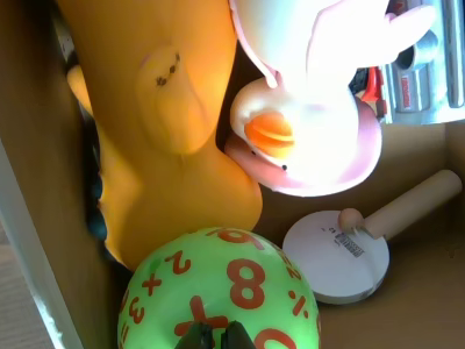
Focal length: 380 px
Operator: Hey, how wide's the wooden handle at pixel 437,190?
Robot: The real-world width of the wooden handle at pixel 437,190 is close to 0.014 meters.
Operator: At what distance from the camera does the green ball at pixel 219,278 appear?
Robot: From where the picture was taken, the green ball at pixel 219,278 is about 0.101 meters away.
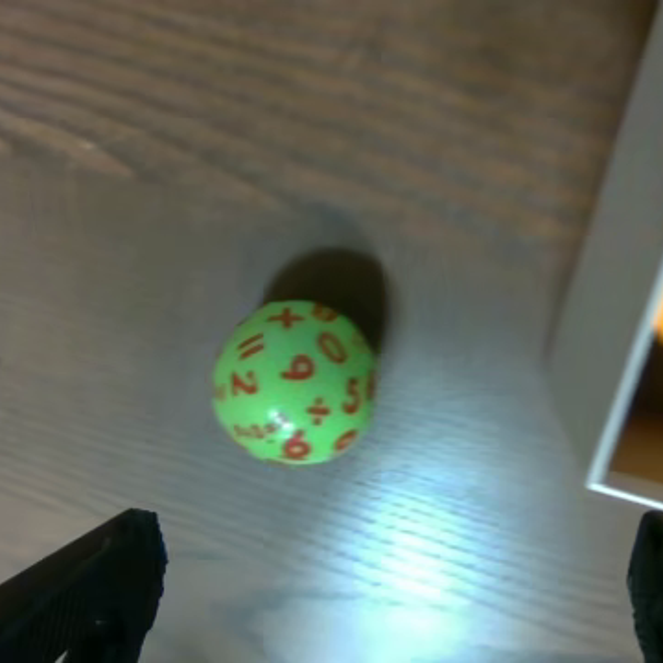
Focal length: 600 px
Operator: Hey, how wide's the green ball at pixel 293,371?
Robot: The real-world width of the green ball at pixel 293,371 is close to 0.060 meters.
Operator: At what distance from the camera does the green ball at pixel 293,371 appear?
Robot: From where the picture was taken, the green ball at pixel 293,371 is about 0.214 meters away.
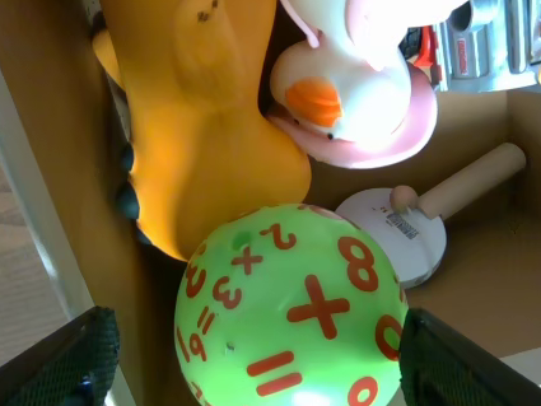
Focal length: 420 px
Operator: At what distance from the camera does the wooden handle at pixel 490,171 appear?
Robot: From where the picture was taken, the wooden handle at pixel 490,171 is about 0.188 meters away.
